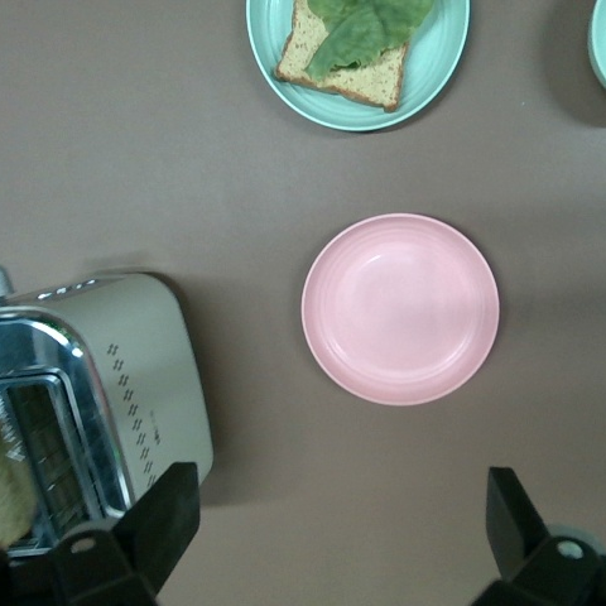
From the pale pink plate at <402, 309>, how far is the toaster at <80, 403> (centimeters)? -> 30.0 cm
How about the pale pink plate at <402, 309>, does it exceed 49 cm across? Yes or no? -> no
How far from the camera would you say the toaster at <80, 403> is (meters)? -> 0.363 m
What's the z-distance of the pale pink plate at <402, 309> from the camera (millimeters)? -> 515 mm
